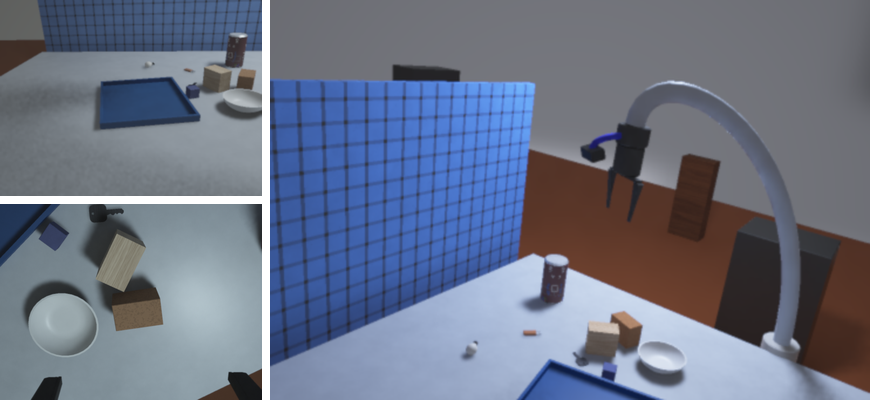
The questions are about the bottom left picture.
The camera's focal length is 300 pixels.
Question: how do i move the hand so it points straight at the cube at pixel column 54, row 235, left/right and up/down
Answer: Move 0.107 meters left and 0.019 meters up.

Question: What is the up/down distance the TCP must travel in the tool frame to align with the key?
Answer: It's 0.049 meters up.

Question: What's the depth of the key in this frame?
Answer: Roughly 0.447 meters from the viewpoint.

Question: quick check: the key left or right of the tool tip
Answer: Left!

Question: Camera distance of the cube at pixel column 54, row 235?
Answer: That's 0.432 meters.

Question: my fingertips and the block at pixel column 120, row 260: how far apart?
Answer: 0.277 meters, roughly.

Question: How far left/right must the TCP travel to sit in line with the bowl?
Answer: Best guess: 0.107 meters left.

